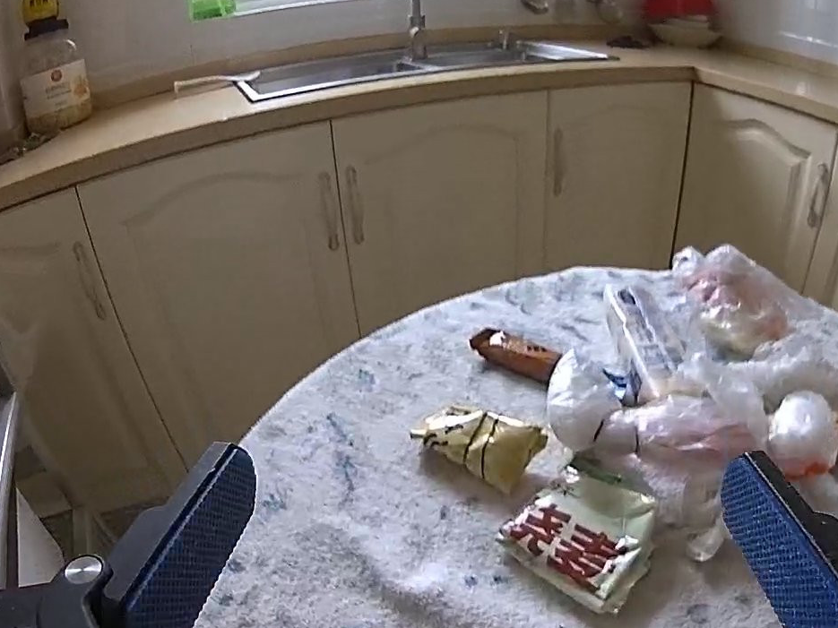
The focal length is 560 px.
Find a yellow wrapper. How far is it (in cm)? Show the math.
Position in the image: (496, 459)
Opposite edges: (462, 465), (492, 413)
Size in pixels = √((492 - 462)² + (465 - 413)²) = 60 px
True size ≈ 3.9 cm
Distance = focal length × true size / size in pixels = 560 × 3.9 / 60 = 36.4 cm
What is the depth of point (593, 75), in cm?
129.3
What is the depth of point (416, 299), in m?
1.37
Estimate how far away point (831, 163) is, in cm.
110.9
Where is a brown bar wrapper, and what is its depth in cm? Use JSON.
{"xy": [506, 350], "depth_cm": 43.9}
